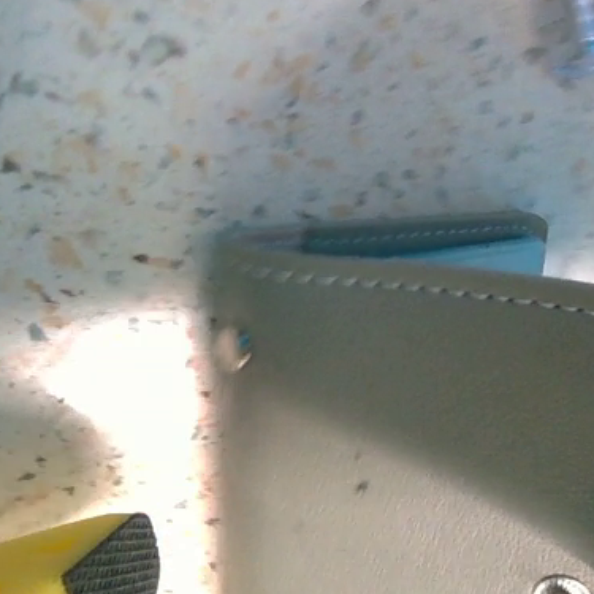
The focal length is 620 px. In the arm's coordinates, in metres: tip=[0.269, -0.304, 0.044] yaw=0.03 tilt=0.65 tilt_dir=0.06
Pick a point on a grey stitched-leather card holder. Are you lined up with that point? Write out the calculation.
Grey stitched-leather card holder: pixel (471, 417)
Where the gripper would land if it went straight down: (342, 504)
Error right in the image: about 0.016 m
Error up in the image: about 0.018 m
Image right, in the arm's axes = (cos(yaw), sin(yaw)) = (cos(0.03), sin(0.03)) = (1.000, 0.030)
Image up, in the arm's axes = (-sin(yaw), cos(yaw)) = (-0.030, 1.000)
Move = error right * image right + error up * image up = 0.016 * (1.000, 0.030) + 0.018 * (-0.030, 1.000) = (0.015, 0.018) m
New position = tip + move = (0.269, -0.304) + (0.015, 0.018) = (0.284, -0.286) m
Length of the move = sqrt(0.015^2 + 0.018^2) = 0.023 m
Lined up (within 0.02 m)? 0.023 >= 0.02, so no
